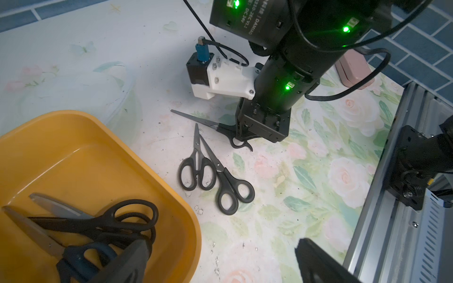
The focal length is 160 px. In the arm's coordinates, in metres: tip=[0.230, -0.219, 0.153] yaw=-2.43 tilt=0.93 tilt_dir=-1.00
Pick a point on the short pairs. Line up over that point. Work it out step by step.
Short pairs: at (196, 166)
Where the gripper would land: (202, 237)
Offset right in the image ≈ -0.016 m
Offset up in the image ≈ 0.095 m
Image right, in the arm's axes = (cos(yaw), sin(yaw)) = (cos(-2.43), sin(-2.43)) = (-0.757, -0.653)
Image up, in the arm's axes = (-sin(yaw), cos(yaw)) = (0.653, -0.757)
Move = offset right × image right + offset up × image up = -0.016 × (-0.757, -0.653) + 0.095 × (0.653, -0.757) = (0.074, -0.061) m
Target = tip + move = (0.230, -0.219) + (0.074, -0.061) = (0.304, -0.280) m
Distance to move = √(0.074² + (-0.061)²) = 0.096 m
Already lined up (within 0.02 m)? 0.096 ≥ 0.02, so no
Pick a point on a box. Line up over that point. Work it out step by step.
Box: at (73, 151)
Where the gripper would land: (202, 237)
Offset right in the image ≈ -0.191 m
Offset up in the image ≈ 0.104 m
Image right, in the arm's axes = (cos(yaw), sin(yaw)) = (cos(-2.43), sin(-2.43)) = (-0.757, -0.653)
Image up, in the arm's axes = (-sin(yaw), cos(yaw)) = (0.653, -0.757)
Move = offset right × image right + offset up × image up = -0.191 × (-0.757, -0.653) + 0.104 × (0.653, -0.757) = (0.212, 0.046) m
Target = tip + move = (0.230, -0.219) + (0.212, 0.046) = (0.442, -0.173) m
Distance to move = √(0.212² + 0.046²) = 0.217 m
Already lined up (within 0.02 m)? 0.217 ≥ 0.02, so no
